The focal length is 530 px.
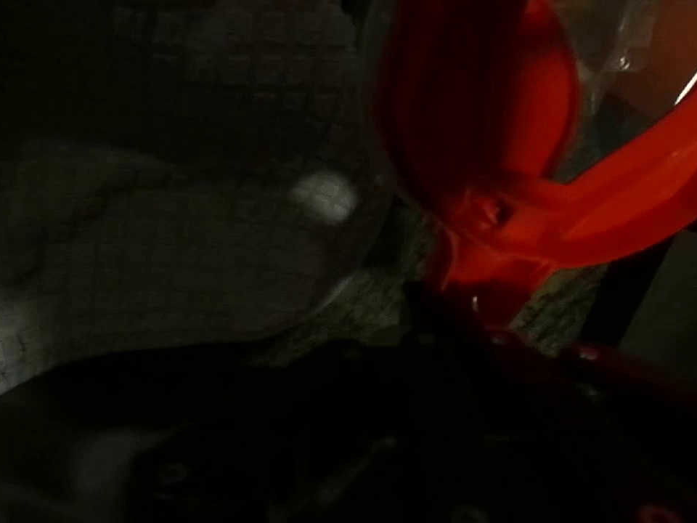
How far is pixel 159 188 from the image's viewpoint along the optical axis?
0.228 meters

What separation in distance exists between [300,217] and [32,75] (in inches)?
5.01

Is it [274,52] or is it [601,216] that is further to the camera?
[274,52]

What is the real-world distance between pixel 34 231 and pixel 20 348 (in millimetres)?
56

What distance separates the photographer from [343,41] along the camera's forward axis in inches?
7.18

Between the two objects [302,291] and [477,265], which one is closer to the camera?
[477,265]

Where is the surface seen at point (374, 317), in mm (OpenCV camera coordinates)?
(16, 36, 344)

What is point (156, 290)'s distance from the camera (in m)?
0.257

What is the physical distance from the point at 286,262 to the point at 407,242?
7.7 cm

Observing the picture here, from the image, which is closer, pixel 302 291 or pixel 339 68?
pixel 339 68

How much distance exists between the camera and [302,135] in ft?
0.700

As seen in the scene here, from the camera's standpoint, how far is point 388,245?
0.310m

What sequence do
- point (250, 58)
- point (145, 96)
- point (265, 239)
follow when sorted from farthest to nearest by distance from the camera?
point (265, 239) → point (145, 96) → point (250, 58)

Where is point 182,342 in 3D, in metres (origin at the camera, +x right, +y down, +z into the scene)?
(-0.089, 0.043, 0.281)

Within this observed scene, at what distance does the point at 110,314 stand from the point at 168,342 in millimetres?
36

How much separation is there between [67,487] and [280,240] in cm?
19.1

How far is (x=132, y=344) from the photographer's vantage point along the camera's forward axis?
267 millimetres

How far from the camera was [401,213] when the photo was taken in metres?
0.299

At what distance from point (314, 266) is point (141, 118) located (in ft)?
0.387

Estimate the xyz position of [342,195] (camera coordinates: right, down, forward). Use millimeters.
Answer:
(-3, -32, 253)

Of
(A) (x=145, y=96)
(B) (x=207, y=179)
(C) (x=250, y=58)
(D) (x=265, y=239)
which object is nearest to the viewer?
(C) (x=250, y=58)

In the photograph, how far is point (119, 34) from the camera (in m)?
0.159

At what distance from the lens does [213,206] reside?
244 millimetres
